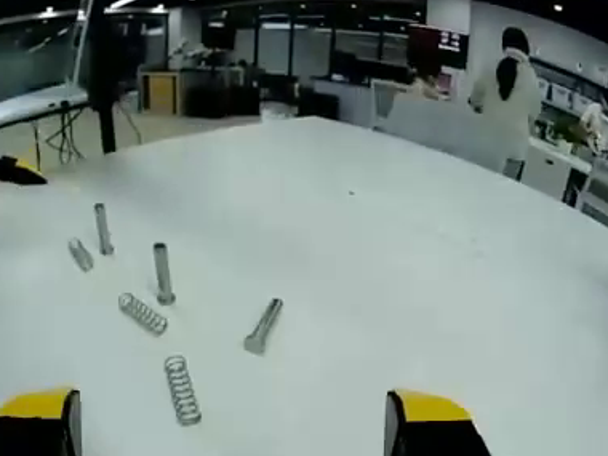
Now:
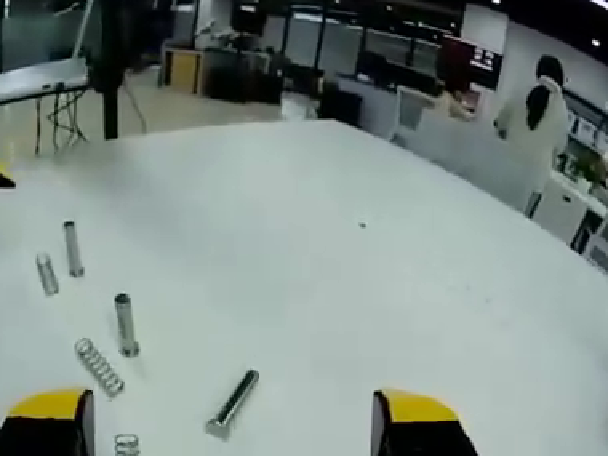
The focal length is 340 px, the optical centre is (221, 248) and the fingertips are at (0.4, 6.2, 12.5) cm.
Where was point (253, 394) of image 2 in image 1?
[279, 316]
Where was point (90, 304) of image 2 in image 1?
[126, 269]
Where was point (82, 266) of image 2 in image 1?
[111, 245]
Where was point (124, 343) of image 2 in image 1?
[161, 294]
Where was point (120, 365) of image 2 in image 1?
[161, 310]
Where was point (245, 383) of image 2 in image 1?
[272, 308]
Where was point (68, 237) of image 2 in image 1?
[98, 218]
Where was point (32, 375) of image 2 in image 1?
[79, 336]
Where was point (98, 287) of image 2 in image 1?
[131, 256]
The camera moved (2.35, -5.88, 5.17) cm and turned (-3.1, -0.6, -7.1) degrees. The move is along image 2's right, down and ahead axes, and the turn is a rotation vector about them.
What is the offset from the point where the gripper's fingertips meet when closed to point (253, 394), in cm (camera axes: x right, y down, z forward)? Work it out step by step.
Match in image 1: (279, 316)
Lens distortion: too large to triangulate
Estimated depth ≈ 23.8 cm
Right of the camera ≈ 2.4 cm
Down from the camera ≈ 11.0 cm
Offset = (right, down, depth) - fingertips = (2.4, 11.0, 23.8) - (0.4, 6.2, 12.5) = (2.0, 4.8, 11.3) cm
Between the fingers? no
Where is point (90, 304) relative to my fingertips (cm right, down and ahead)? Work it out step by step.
Match in image 1: (126, 269)
Lens distortion: small
With the camera's turn undone = (126, 269) rotated by (3.1, 0.6, 7.1) degrees = (129, 239)
Shift in y = 239 - 304 = -65 px
Pixels from centre = 239 - 248 = -9 px
Depth = (focal length · move down - pixels from centre · move ahead) / shift = (340 · (-5.88) - (-9) · 5.17) / (-65) = (-1999.2 - (-46.53)) / (-65) = -1952.67 / (-65) = 30.0 cm
Right of the camera ≈ -12.3 cm
Down from the camera ≈ 5.3 cm
Offset = (right, down, depth) - fingertips = (-12.3, 5.3, 30.0) - (0.4, 6.2, 12.5) = (-12.7, -0.9, 17.5) cm
Between the fingers? no
